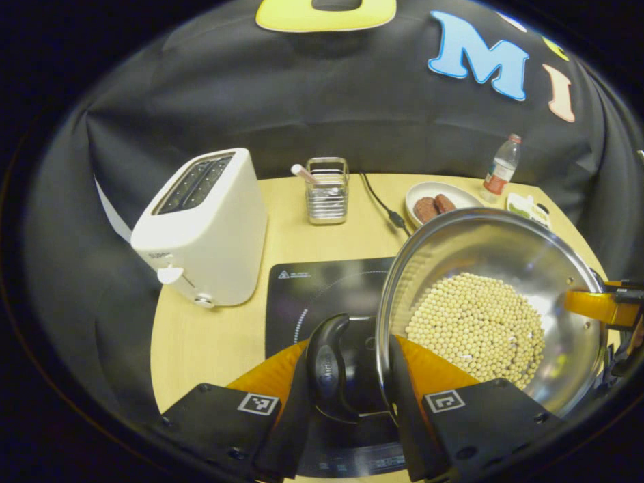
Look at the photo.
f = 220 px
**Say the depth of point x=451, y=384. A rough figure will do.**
Close to 7 cm.

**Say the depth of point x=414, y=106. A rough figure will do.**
Close to 40 cm.

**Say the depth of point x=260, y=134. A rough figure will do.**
Close to 44 cm.

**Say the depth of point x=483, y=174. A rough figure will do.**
Close to 56 cm.

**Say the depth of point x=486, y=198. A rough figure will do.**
Close to 48 cm.

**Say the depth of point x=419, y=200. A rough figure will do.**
Close to 46 cm.

